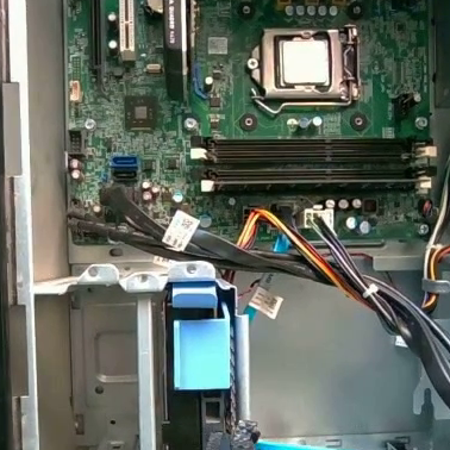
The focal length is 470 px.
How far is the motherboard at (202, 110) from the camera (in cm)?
31.6
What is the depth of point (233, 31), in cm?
31.2
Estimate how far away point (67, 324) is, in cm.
31.7
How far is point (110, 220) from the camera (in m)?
0.29
